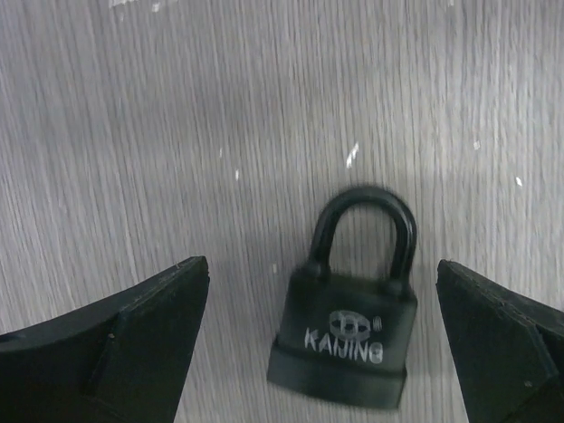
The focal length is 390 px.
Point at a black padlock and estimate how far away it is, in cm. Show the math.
Position in the image: (338, 353)
Edges: (328, 401), (385, 189)
Span in the image = √((385 − 328)² + (401 − 189)²) = 220 px
Real span ≈ 8.8 cm
Depth = focal length × real span / span in the image = 390 × 8.8 / 220 = 15.6 cm
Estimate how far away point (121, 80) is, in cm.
16.9
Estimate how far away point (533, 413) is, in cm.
8.1
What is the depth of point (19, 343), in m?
0.067
